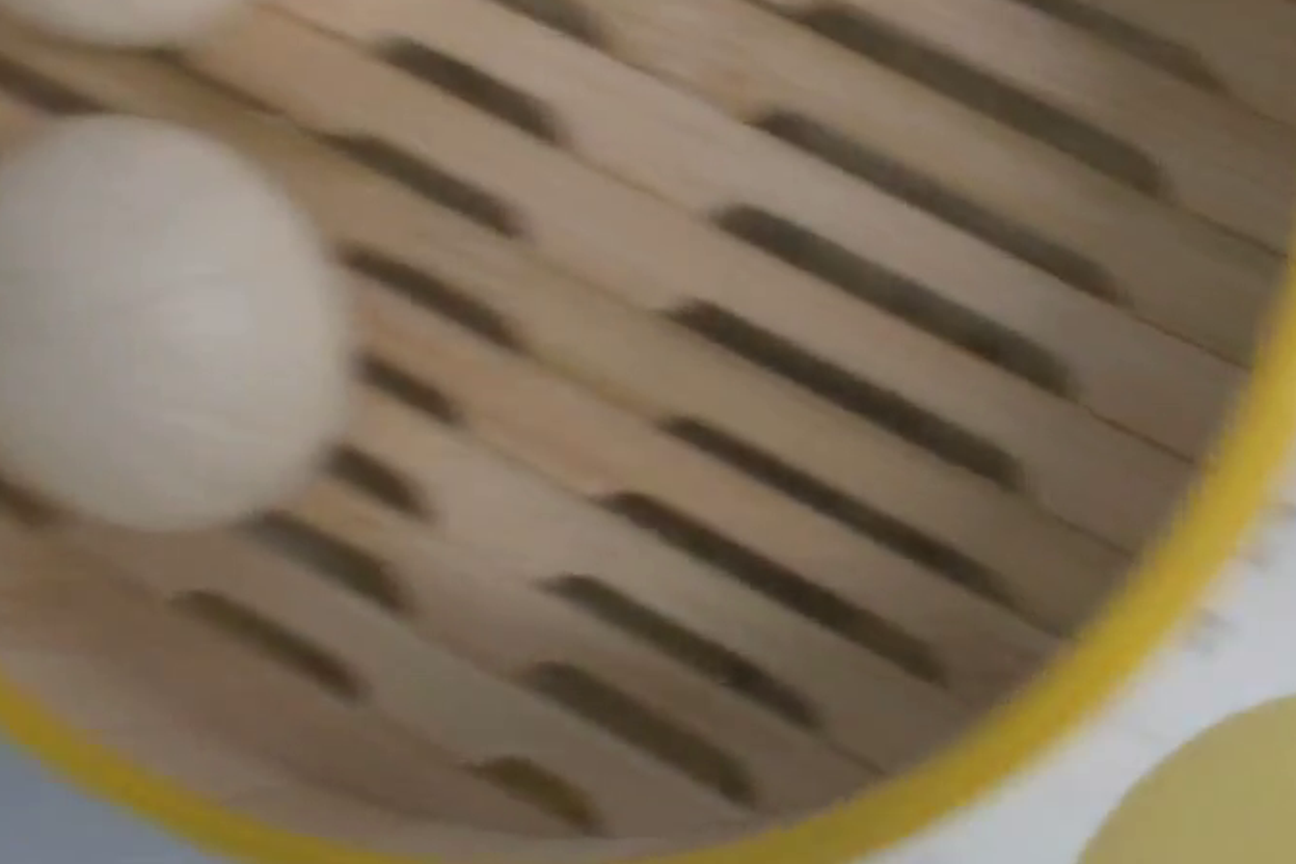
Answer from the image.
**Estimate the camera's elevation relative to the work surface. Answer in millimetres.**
About 269 millimeters

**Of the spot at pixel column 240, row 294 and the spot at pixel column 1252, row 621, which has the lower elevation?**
The spot at pixel column 1252, row 621

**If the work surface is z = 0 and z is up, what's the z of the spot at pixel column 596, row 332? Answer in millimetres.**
About 29 millimeters

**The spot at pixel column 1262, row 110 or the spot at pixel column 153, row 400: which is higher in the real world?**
The spot at pixel column 153, row 400

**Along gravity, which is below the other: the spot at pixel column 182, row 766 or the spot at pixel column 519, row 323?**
The spot at pixel column 519, row 323

